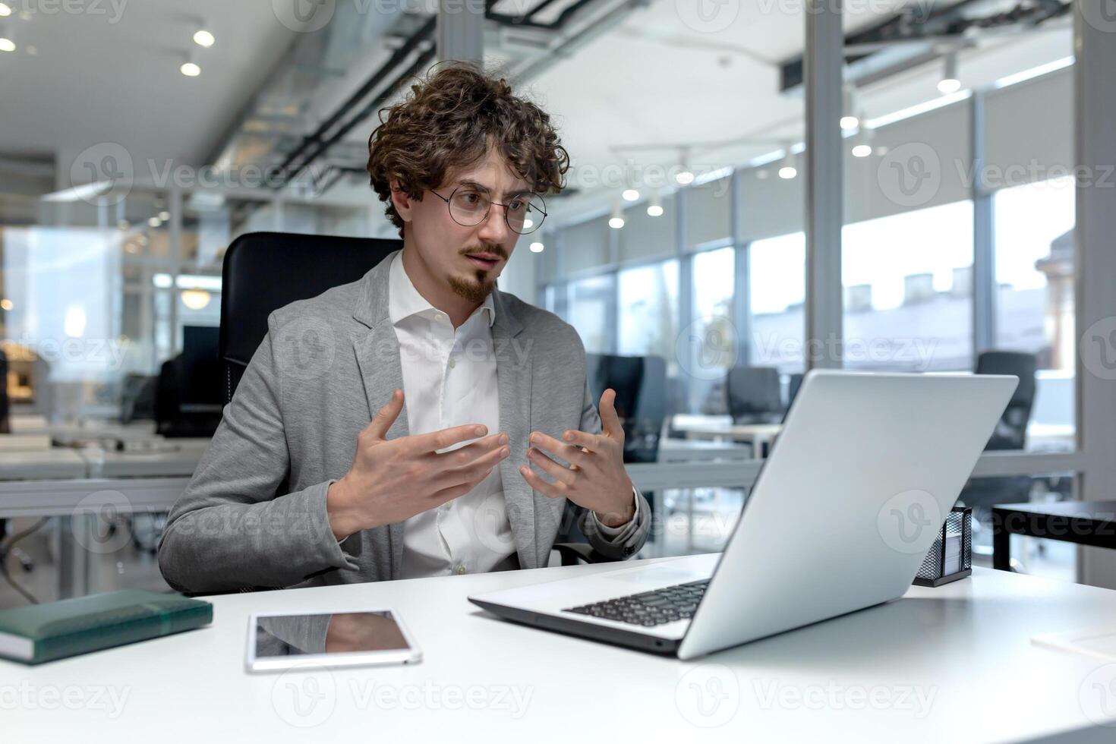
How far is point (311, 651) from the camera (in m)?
0.765
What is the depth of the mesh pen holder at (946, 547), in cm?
110.7
